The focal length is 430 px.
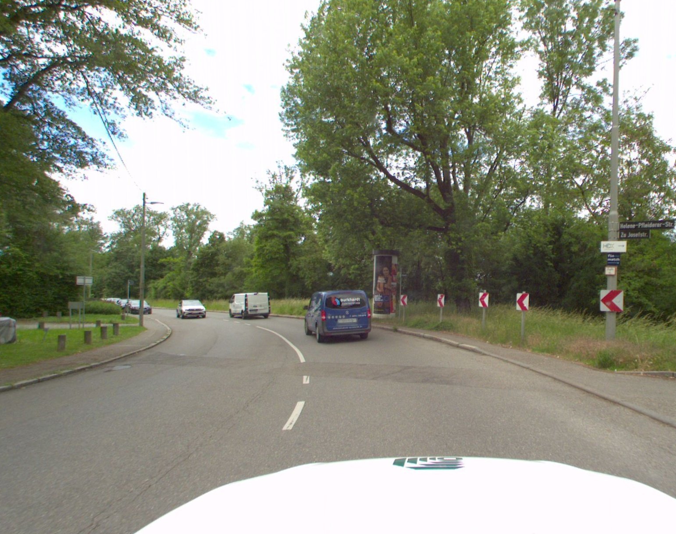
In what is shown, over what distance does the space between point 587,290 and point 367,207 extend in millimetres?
11938

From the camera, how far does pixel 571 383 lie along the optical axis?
254 inches

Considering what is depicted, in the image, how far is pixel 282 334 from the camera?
19.7 meters

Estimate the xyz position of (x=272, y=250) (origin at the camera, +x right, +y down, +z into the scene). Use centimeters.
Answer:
(-641, -166, 4773)

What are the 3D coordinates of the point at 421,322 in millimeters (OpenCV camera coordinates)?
(3830, 2484, 18858)

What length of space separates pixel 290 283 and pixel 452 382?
4269 centimetres

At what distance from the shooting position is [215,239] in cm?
6380

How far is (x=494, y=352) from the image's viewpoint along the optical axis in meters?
10.1

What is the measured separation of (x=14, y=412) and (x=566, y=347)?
10669 millimetres

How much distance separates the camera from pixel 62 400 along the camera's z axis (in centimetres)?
846

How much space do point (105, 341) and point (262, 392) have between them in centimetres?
1303

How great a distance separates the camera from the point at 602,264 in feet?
56.7

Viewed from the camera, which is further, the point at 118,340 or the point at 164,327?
the point at 164,327

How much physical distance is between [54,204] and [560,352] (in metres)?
13.7

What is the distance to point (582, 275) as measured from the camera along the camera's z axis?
54.8ft

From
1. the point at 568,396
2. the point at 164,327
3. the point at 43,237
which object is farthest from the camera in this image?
the point at 43,237

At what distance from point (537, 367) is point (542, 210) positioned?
1641 cm

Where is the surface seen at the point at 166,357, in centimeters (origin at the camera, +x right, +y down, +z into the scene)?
(-511, 282, 1439)

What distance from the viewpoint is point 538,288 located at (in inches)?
708

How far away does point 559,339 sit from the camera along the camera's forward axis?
32.9 feet

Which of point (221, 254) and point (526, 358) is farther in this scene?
point (221, 254)

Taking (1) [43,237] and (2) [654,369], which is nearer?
(2) [654,369]

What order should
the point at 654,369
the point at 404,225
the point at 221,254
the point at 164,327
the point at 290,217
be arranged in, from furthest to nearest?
the point at 221,254, the point at 290,217, the point at 164,327, the point at 404,225, the point at 654,369
